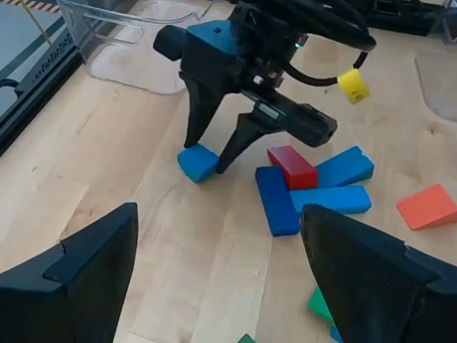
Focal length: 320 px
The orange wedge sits 288 mm from the gripper's fingertips.
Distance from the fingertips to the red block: 233 mm.
